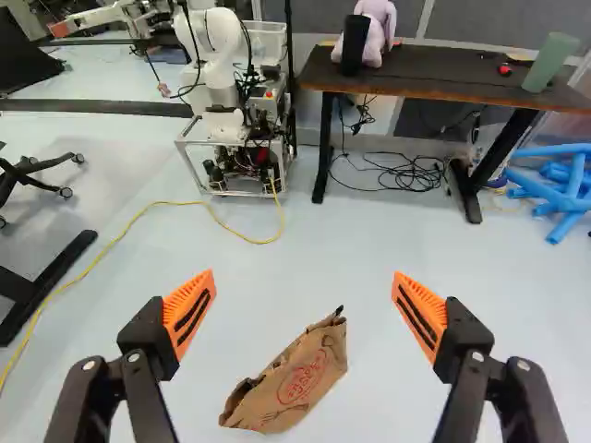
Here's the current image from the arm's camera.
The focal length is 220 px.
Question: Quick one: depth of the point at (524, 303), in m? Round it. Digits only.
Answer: 0.94

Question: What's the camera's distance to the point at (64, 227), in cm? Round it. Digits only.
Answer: 124

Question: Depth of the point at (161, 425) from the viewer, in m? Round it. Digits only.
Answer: 0.08

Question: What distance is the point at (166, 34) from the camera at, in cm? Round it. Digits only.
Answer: 286

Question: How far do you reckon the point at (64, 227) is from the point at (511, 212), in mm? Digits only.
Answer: 2576

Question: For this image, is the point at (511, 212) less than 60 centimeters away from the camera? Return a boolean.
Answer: false

